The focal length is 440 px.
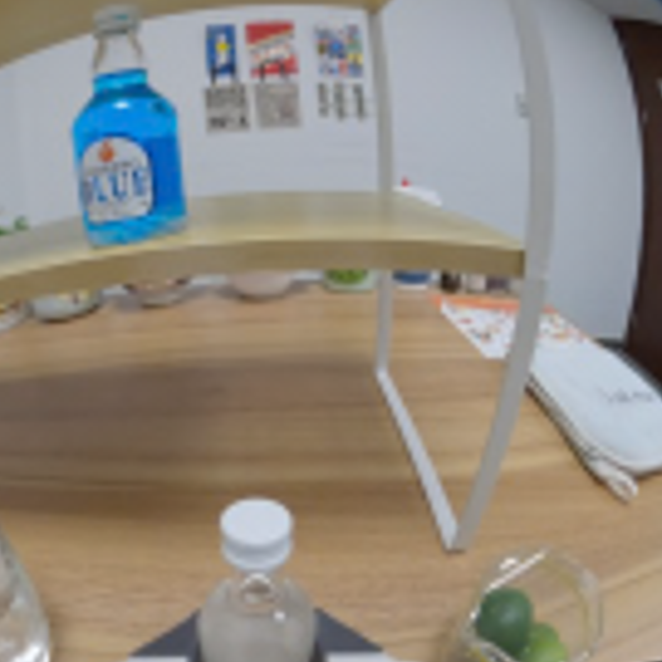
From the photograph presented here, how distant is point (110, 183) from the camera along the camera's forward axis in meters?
0.125

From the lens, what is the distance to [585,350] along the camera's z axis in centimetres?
42.1

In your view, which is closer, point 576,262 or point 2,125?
point 2,125

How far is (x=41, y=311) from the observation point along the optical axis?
19.77 inches

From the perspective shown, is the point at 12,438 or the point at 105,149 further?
the point at 12,438

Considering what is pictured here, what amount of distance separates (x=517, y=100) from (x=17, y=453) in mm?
2418

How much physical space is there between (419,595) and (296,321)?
360 millimetres

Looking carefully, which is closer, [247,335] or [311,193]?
[311,193]

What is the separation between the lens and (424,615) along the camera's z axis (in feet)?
0.546

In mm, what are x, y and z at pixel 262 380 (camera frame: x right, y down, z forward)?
(-59, 42, 368)

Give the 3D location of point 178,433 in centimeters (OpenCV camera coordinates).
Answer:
(-11.0, 7.4, 29.0)

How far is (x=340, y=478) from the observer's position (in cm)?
25.6

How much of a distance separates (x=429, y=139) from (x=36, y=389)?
1.967m

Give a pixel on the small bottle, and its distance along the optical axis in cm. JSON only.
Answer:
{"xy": [257, 639], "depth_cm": 8.7}

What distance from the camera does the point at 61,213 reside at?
1.715 metres

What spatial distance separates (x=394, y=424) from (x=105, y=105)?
0.897 ft

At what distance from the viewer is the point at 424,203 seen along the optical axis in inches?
9.88

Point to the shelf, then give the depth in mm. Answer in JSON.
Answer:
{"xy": [286, 237], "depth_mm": 131}

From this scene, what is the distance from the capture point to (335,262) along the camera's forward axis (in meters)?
0.135
